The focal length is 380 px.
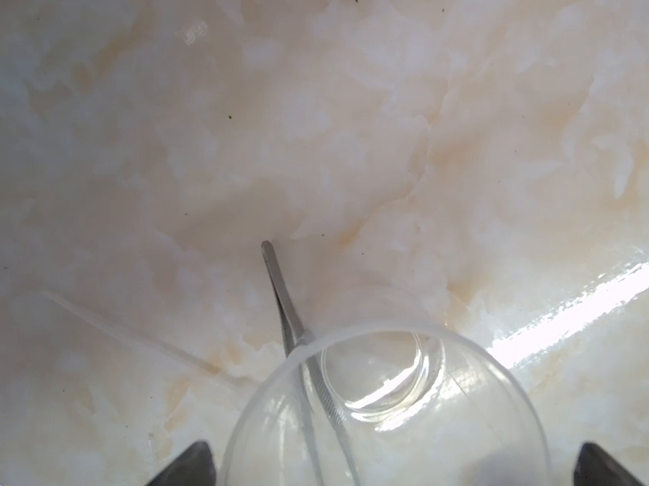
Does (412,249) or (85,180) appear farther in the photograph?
(85,180)

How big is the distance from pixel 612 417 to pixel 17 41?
0.323 m

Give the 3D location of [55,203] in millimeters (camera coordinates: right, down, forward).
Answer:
(-127, -18, 212)

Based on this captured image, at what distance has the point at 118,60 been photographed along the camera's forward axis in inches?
7.67

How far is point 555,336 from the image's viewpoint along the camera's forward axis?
0.519 ft

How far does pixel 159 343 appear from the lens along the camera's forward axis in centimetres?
20.7

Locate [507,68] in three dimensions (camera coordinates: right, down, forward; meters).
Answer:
(0.079, -0.070, 0.152)

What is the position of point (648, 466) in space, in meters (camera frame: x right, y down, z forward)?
(0.153, 0.099, 0.154)

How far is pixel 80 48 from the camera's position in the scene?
199mm

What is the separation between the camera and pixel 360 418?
0.610 ft

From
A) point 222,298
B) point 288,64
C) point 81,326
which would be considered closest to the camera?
point 288,64

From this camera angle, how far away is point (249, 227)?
18.9 centimetres

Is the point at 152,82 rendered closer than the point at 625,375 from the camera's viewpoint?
No

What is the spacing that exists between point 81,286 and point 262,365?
98 millimetres

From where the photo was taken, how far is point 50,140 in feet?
0.683

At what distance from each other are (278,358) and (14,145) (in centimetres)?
15.9

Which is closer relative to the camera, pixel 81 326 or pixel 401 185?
pixel 401 185

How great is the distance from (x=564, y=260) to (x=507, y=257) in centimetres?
2.5

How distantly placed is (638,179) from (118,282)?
248 mm

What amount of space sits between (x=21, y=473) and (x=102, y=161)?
16.8cm

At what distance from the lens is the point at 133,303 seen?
208 millimetres

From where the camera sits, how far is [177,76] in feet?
0.620

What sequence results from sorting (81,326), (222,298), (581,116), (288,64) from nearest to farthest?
(581,116), (288,64), (222,298), (81,326)
